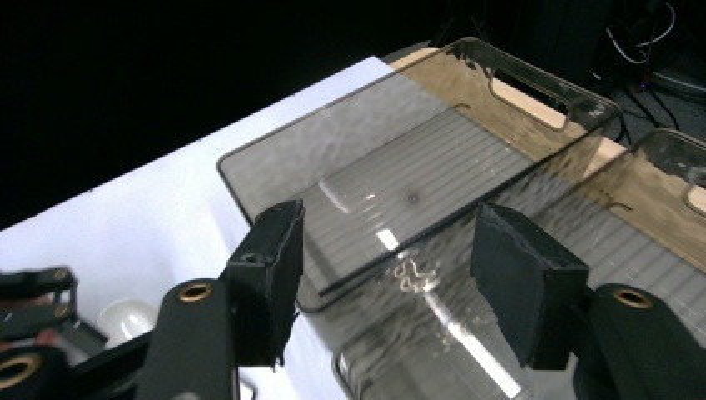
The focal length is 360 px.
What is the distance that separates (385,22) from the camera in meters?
1.272

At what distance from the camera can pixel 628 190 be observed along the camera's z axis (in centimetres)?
27.7

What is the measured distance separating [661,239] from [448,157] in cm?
17.4

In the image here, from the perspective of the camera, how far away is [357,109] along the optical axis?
32.5 centimetres

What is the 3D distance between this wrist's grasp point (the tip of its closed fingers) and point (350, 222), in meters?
0.204

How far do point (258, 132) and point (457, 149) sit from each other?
22.2 cm

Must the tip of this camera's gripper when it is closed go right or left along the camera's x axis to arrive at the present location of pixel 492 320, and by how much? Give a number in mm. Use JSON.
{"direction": "right", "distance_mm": 86}

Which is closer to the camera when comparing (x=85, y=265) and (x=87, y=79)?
(x=85, y=265)

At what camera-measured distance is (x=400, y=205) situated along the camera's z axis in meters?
0.319

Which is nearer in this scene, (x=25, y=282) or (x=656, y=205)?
(x=25, y=282)

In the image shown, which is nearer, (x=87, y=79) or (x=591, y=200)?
(x=591, y=200)

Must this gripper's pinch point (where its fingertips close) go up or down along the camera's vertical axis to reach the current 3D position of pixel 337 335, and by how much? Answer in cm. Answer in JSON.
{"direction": "down", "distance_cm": 7.4}

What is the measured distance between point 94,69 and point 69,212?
2.231 feet

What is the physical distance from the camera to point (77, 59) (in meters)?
0.842

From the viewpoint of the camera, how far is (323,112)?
30.7 centimetres

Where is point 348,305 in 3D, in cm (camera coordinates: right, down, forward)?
(-0.2, 5.8, 19.8)

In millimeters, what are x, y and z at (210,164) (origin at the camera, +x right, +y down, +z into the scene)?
(-155, -39, 396)

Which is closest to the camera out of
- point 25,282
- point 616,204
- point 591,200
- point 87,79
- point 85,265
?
point 25,282

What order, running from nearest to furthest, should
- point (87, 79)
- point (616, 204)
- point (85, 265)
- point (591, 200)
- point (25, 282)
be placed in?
point (25, 282)
point (591, 200)
point (616, 204)
point (85, 265)
point (87, 79)

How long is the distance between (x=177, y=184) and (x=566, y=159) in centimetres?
36.0

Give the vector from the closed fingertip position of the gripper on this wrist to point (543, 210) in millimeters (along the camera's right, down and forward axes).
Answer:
(103, 0, 99)

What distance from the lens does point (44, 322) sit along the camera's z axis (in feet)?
0.666

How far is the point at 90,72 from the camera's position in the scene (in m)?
0.871

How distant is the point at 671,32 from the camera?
1.211 m

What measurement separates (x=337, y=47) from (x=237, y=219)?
1040mm

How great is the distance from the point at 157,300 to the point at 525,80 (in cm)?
36.0

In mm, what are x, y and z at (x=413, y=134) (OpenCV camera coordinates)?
(63, -68, 375)
